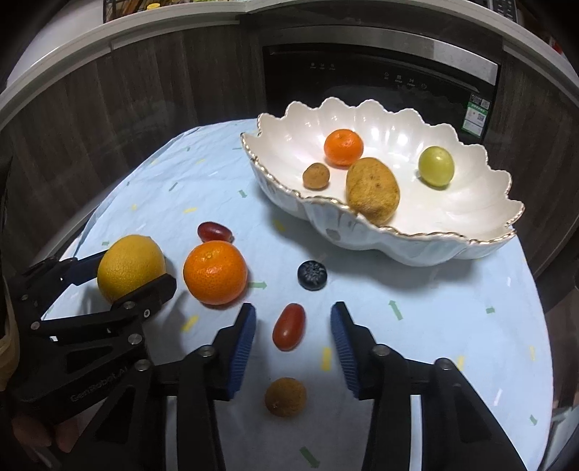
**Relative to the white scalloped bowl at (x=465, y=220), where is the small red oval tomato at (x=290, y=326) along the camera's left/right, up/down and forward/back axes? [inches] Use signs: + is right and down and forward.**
[-7.0, 3.0, -2.0]

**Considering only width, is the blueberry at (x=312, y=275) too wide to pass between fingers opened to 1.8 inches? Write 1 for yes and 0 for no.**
0

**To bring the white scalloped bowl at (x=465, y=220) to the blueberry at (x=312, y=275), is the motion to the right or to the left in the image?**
left

